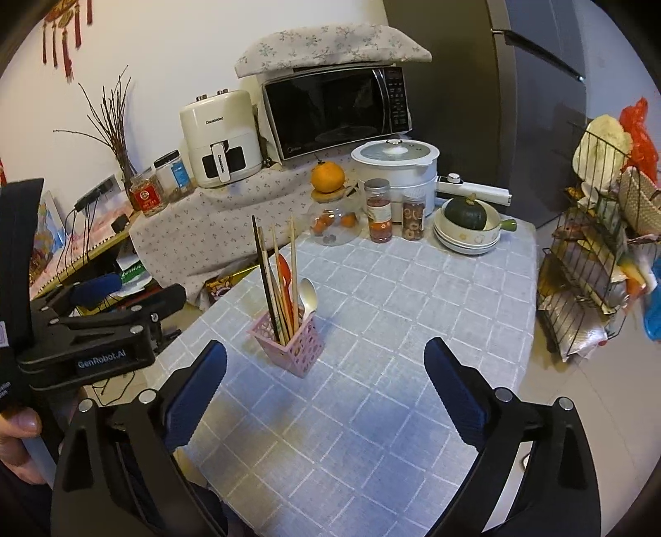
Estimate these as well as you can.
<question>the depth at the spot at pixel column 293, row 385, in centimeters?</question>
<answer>In this image, the depth of the spot at pixel column 293, row 385 is roughly 38 centimeters.</answer>
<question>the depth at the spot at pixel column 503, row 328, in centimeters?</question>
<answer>In this image, the depth of the spot at pixel column 503, row 328 is roughly 37 centimeters.</answer>
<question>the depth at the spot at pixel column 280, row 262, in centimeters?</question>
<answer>In this image, the depth of the spot at pixel column 280, row 262 is roughly 37 centimeters.</answer>
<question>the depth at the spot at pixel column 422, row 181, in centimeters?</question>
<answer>In this image, the depth of the spot at pixel column 422, row 181 is roughly 55 centimeters.</answer>
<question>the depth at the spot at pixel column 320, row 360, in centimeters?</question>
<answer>In this image, the depth of the spot at pixel column 320, row 360 is roughly 41 centimeters.</answer>
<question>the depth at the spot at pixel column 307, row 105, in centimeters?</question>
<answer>In this image, the depth of the spot at pixel column 307, row 105 is roughly 60 centimeters.</answer>
